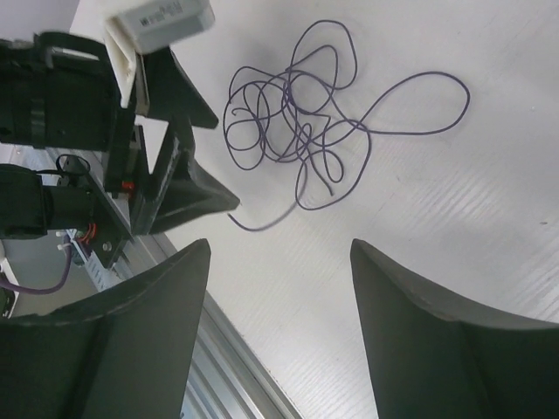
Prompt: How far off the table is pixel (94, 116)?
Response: 6.8in

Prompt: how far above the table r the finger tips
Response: 6.1in

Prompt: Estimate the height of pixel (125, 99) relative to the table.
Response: 6.9in

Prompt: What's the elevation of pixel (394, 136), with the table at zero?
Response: 0.0in

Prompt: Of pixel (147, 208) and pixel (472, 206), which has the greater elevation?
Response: pixel (147, 208)

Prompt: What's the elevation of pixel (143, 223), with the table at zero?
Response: 5.5in

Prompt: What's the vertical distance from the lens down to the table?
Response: 11.1in

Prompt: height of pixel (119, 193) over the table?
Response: 5.7in

